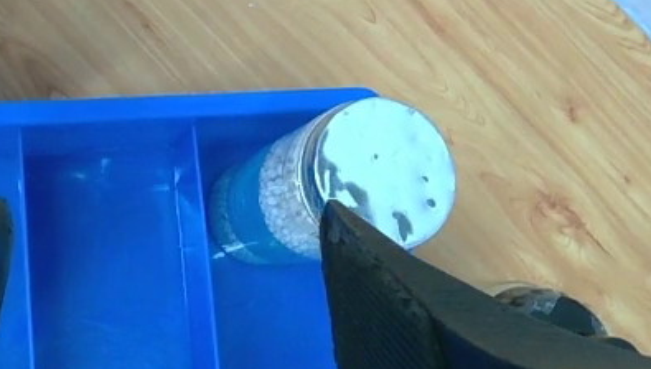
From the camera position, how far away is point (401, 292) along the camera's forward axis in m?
0.097

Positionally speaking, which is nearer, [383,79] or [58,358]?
[58,358]

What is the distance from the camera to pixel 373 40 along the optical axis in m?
0.452

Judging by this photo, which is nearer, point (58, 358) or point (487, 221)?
point (58, 358)

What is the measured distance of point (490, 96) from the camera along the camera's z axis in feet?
1.568

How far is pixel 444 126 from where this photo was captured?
0.462 m

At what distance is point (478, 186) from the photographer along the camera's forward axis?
46.5 centimetres

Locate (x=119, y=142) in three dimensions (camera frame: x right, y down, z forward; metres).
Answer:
(-0.104, -0.021, 0.347)

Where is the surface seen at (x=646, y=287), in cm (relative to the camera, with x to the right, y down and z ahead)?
(19.8, 6.3, 50.0)

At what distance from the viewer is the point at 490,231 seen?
0.463m

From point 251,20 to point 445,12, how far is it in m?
0.133

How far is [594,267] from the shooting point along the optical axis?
0.487 meters

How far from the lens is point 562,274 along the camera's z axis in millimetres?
478

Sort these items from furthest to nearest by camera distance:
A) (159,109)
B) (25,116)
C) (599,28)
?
(599,28), (159,109), (25,116)

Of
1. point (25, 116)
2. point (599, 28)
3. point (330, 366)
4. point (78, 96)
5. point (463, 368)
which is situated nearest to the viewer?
point (463, 368)

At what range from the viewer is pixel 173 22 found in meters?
0.404

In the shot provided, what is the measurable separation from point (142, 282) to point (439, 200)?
17.8 centimetres

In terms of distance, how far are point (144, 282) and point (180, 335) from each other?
34 mm

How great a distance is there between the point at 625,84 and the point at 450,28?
5.16 inches

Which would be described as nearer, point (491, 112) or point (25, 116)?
point (25, 116)

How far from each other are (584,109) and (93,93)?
0.320 m

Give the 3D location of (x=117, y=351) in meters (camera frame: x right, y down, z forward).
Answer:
(-0.109, 0.088, 0.366)

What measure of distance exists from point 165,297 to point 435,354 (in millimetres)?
317
